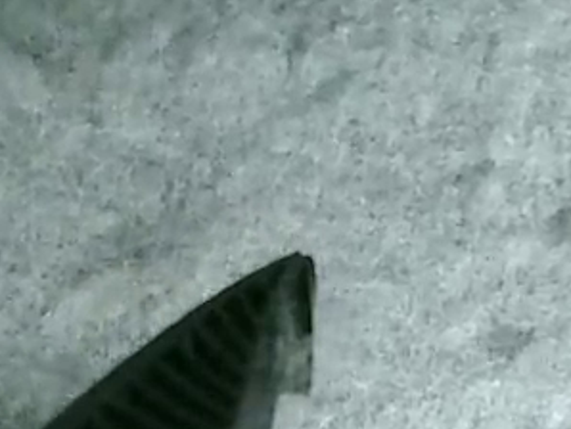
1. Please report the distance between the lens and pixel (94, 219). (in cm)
20.7
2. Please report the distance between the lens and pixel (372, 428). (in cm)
21.7
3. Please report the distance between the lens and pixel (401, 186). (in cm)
20.0
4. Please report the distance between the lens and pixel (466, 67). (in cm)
19.1
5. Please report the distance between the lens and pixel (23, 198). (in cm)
20.7
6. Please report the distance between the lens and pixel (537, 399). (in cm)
21.2
